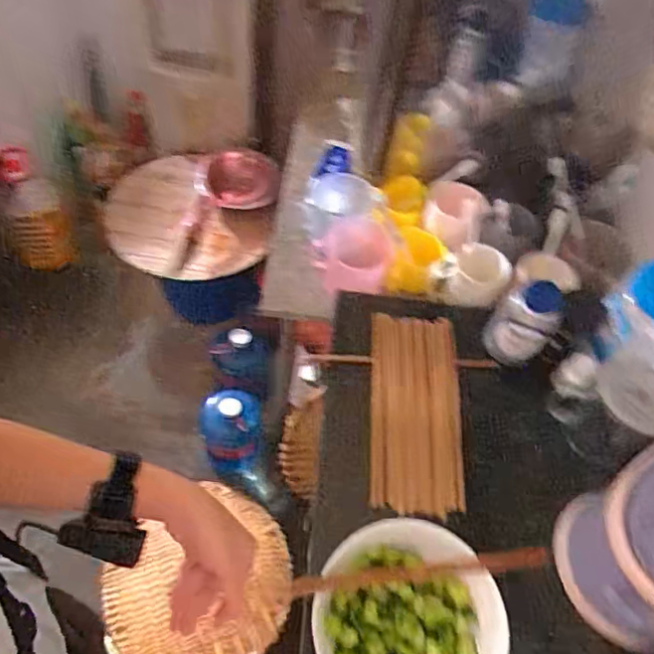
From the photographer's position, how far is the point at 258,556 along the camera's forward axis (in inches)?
46.76

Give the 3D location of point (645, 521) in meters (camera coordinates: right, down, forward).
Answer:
(0.269, 0.164, 0.479)

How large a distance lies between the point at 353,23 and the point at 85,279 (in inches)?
39.57

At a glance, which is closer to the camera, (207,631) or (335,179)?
(335,179)

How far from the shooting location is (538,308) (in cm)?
70.4

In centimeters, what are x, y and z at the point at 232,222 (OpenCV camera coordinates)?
(-22.7, -25.1, 136.0)

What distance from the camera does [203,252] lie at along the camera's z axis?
52.87 inches

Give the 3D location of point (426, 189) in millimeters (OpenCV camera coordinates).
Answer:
(158, -218, 900)

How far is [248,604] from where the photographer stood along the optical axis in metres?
1.131

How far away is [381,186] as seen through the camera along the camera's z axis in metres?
0.939

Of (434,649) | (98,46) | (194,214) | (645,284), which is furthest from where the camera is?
(98,46)

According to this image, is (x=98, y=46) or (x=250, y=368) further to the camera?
(x=98, y=46)

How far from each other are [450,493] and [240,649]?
1.950 ft

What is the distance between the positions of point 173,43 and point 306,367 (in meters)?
0.836

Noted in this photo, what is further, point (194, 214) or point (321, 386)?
point (194, 214)

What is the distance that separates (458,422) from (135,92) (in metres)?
1.287

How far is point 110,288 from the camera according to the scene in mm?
1651

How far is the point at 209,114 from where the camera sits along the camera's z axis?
4.876 feet

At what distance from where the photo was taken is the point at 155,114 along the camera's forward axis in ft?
5.077

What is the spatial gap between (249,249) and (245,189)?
17.0 centimetres

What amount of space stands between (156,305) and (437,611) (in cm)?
130.9

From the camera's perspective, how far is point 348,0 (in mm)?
1278

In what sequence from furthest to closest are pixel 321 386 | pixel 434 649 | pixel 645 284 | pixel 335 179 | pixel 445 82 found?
pixel 321 386 → pixel 445 82 → pixel 335 179 → pixel 645 284 → pixel 434 649
